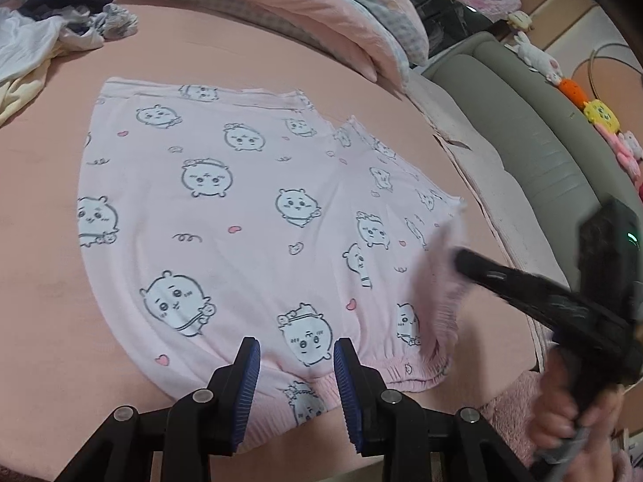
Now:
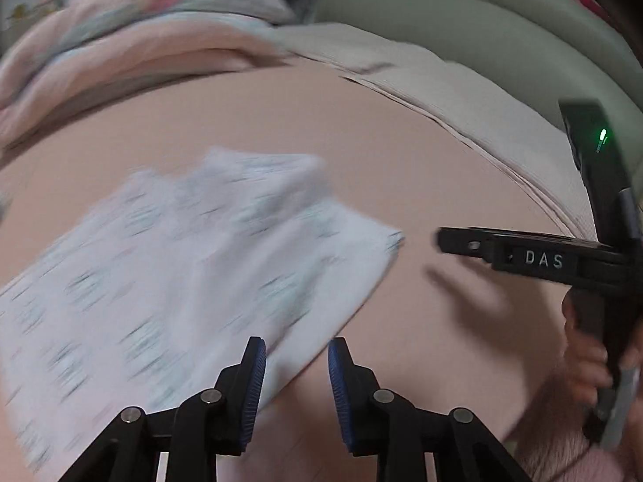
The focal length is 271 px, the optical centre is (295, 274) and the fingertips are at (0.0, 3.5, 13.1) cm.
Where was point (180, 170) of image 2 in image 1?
[328, 118]
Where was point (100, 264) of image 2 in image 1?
[263, 131]
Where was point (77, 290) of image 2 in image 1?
[232, 130]
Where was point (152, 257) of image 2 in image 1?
[313, 158]
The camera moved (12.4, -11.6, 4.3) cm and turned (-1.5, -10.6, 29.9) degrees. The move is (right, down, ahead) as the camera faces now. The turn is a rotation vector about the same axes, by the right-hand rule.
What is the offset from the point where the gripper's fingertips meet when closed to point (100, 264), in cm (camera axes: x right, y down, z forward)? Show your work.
Match in image 1: (263, 131)
Lens distortion: too large to triangulate
Depth ≈ 20.7 cm
Right of the camera ≈ -18.4 cm
Down from the camera ≈ -1.0 cm
From the fingertips = (right, down, depth) - fingertips = (-18.4, -1.0, 20.7) - (0.0, 3.5, 13.1) = (-18.4, -4.5, 7.6) cm
If I closed now, would that point be between the fingertips? no
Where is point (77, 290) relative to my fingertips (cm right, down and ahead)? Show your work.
Match in image 1: (232, 130)
Lens distortion: too large to triangulate
Depth ≈ 19.1 cm
Right of the camera ≈ -20.2 cm
Down from the camera ≈ 1.5 cm
From the fingertips = (right, down, depth) - fingertips = (-20.2, 1.5, 19.1) - (0.0, 3.5, 13.1) = (-20.2, -2.0, 6.0) cm
If I closed now, would that point be between the fingertips? no
